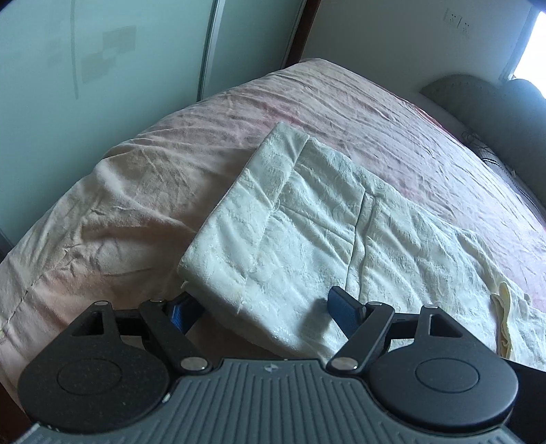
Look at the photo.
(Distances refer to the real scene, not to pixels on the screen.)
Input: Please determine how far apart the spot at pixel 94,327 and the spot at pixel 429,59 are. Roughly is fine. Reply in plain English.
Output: About 1.57 m apart.
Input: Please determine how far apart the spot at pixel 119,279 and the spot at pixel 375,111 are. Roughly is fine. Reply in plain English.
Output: About 0.49 m apart.
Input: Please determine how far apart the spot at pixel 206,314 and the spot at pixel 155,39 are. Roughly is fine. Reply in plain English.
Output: About 0.63 m apart.
